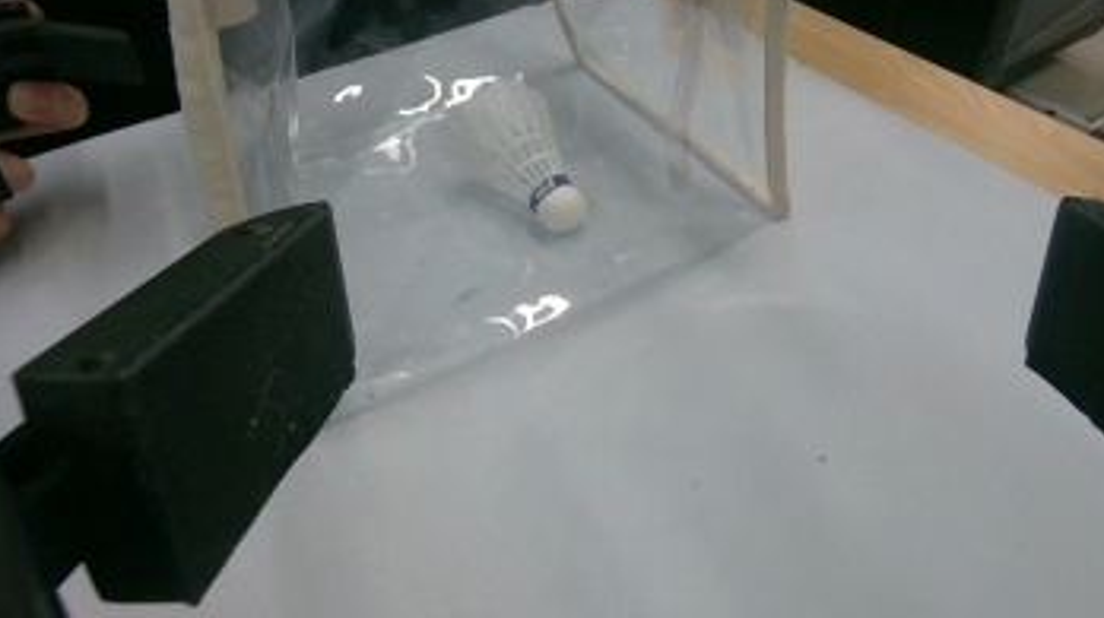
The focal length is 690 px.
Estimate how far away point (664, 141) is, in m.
0.407
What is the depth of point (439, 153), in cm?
41.1
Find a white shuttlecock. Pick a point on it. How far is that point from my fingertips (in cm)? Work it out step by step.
Where the fingertips would meet: at (694, 277), depth: about 11.2 cm
White shuttlecock: at (525, 150), depth: about 34.9 cm
Ahead = object depth - fingertip depth = 34.9 - 11.2 = 23.7 cm
Right of the fingertips: about -6.7 cm
Down from the fingertips: about -5.0 cm
Distance = sqrt(ahead^2 + right^2 + down^2) = sqrt(23.7^2 + (-6.7)^2 + (-5.0)^2) = 25.1 cm
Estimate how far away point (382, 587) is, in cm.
22.5
